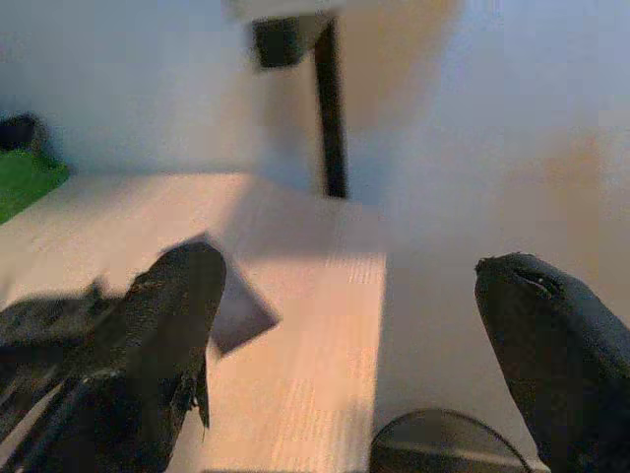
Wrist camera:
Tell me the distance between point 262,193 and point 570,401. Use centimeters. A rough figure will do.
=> 36 cm
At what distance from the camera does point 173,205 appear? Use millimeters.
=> 412 mm
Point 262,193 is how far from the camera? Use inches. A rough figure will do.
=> 16 in
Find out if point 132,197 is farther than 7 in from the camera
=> yes
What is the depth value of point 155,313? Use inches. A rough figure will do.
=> 3 in
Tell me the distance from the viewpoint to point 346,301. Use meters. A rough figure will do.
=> 0.28 m
